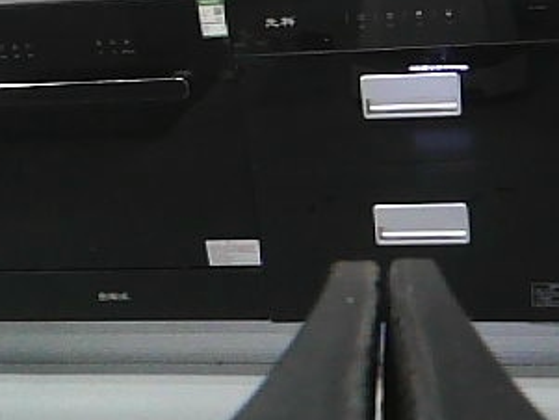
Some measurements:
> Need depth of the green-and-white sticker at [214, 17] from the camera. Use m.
About 1.5 meters.
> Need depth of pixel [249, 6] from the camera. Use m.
About 1.5 meters.
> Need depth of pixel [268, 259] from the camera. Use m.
About 1.7 meters.
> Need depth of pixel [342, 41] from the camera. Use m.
About 1.5 meters.
